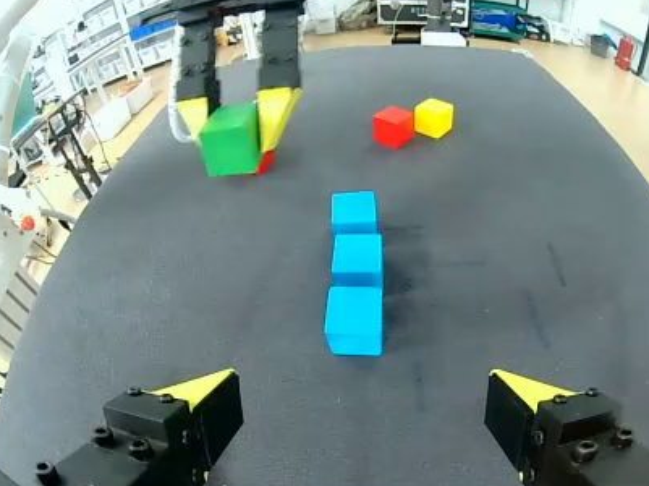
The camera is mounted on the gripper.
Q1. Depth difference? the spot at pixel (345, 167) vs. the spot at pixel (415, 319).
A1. 5 inches

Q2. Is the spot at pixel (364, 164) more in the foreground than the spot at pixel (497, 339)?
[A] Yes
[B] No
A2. B

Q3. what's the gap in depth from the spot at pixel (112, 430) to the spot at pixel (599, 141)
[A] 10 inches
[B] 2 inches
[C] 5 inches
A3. A

